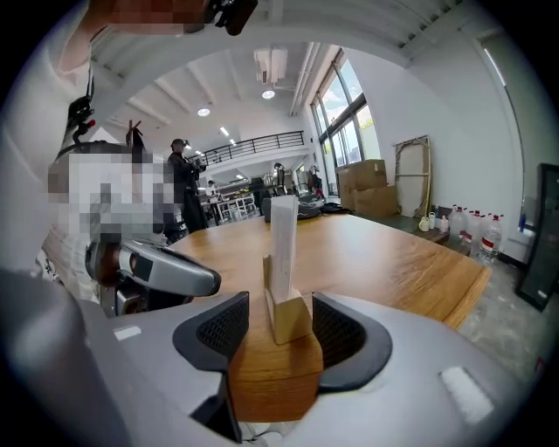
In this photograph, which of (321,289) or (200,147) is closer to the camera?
(321,289)

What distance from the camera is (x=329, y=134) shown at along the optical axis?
4.171 metres

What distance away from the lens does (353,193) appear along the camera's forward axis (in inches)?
94.63

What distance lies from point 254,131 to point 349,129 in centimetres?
422.0

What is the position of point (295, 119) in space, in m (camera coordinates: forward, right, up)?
(5.229, 0.777, 5.120)

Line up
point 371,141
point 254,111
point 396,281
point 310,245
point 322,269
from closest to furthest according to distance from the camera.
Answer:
point 396,281, point 322,269, point 310,245, point 371,141, point 254,111

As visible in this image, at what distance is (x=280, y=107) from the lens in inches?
196.41

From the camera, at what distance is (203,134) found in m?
5.158

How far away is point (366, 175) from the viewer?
73.14 inches

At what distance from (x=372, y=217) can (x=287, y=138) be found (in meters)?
5.393

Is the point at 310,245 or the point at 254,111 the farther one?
the point at 254,111

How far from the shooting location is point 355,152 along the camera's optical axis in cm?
335.0

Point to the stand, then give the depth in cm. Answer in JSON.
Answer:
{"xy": [284, 287], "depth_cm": 11.2}

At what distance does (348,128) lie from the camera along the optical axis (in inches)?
126.76

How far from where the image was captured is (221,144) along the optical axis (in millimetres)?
5457

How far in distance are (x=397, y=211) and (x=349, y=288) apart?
2593 millimetres

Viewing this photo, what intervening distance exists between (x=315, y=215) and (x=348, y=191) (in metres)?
2.404

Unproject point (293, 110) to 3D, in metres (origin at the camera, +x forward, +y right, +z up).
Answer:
(4.967, 0.641, 5.435)
